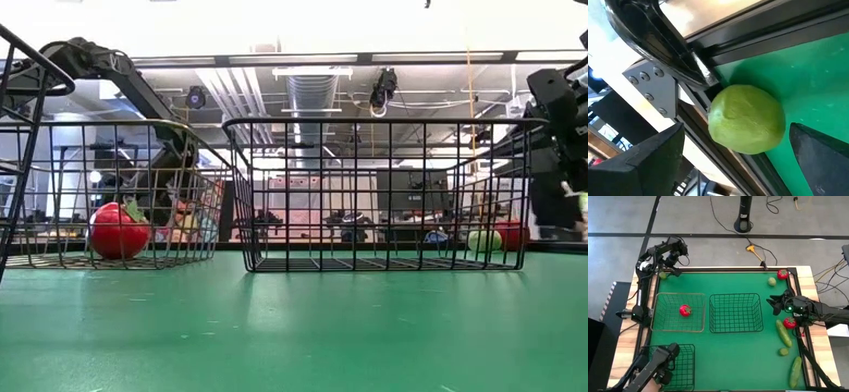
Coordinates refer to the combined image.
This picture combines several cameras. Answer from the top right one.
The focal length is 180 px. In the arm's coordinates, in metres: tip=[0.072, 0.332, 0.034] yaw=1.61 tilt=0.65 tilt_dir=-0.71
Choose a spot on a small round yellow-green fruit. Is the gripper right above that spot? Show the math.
Small round yellow-green fruit: at (747, 119)
Spot straight below the gripper: (738, 129)
Gap right in the image ≈ 0.003 m
Gap up in the image ≈ 0.010 m
Image right, in the arm's axes = (cos(yaw), sin(yaw)) = (cos(1.61), sin(1.61)) = (-0.039, 0.999)
Image up, in the arm's axes = (-sin(yaw), cos(yaw)) = (-0.999, -0.039)
Move = gap right × image right + gap up × image up = 0.003 × (-0.039, 0.999) + 0.010 × (-0.999, -0.039) = (-0.010, 0.003) m
Target = tip + move = (0.072, 0.332) + (-0.010, 0.003) = (0.062, 0.335) m
Length of the move = √((-0.010)² + 0.003²) = 0.010 m
Lined up (within 0.02 m)? 0.010 < 0.02, so yes
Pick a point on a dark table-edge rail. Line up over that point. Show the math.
Dark table-edge rail: at (731, 51)
Spot straight below the gripper: (738, 129)
Gap right in the image ≈ -0.014 m
Gap up in the image ≈ 0.041 m
Image right, in the arm's axes = (cos(yaw), sin(yaw)) = (cos(1.61), sin(1.61)) = (-0.039, 0.999)
Image up, in the arm's axes = (-sin(yaw), cos(yaw)) = (-0.999, -0.039)
Move = gap right × image right + gap up × image up = -0.014 × (-0.039, 0.999) + 0.041 × (-0.999, -0.039) = (-0.040, -0.016) m
Target = tip + move = (0.072, 0.332) + (-0.040, -0.016) = (0.032, 0.316) m
Length of the move = √((-0.040)² + (-0.016)²) = 0.043 m
Lined up before moving (within 0.02 m)? 0.043 ≥ 0.02, so no
